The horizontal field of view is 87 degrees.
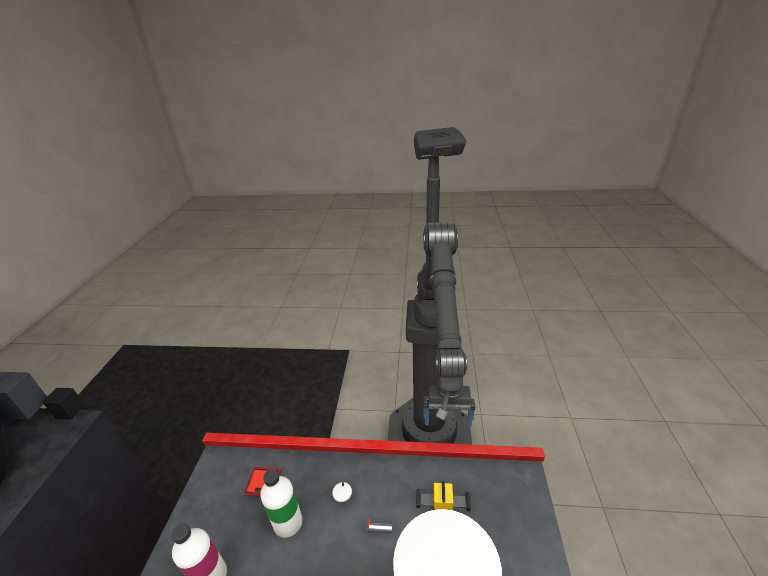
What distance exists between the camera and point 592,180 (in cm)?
495.4

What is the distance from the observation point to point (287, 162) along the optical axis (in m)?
5.157

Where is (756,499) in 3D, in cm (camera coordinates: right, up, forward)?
(172.2, -97.8, 185.4)

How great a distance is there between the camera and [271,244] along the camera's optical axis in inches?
166.23

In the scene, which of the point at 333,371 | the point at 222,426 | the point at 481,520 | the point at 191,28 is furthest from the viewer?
the point at 191,28

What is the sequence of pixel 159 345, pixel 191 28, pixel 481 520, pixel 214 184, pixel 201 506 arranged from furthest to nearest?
pixel 214 184 > pixel 191 28 > pixel 159 345 > pixel 201 506 > pixel 481 520

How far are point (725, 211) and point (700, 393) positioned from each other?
239.4cm

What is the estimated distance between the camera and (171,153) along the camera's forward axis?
198.12 inches

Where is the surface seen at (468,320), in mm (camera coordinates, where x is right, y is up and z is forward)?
(638, -245, 3026)

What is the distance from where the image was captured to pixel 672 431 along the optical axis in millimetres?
2166

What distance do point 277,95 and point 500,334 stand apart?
12.479 feet

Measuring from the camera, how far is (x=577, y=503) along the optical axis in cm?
187.9

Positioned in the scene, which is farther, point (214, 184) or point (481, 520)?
point (214, 184)

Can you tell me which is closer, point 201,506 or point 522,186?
point 201,506

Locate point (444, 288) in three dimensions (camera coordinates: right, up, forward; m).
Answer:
(0.169, -0.001, 1.122)

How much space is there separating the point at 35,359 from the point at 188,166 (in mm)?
3202

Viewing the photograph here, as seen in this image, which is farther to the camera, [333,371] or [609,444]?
[333,371]

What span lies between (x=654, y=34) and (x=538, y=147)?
1461mm

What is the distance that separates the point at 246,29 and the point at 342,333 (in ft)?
11.940

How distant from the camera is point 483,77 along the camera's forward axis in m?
4.425

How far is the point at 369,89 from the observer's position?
4591 millimetres

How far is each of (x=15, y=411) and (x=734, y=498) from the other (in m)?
2.872

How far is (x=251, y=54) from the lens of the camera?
449.3 cm
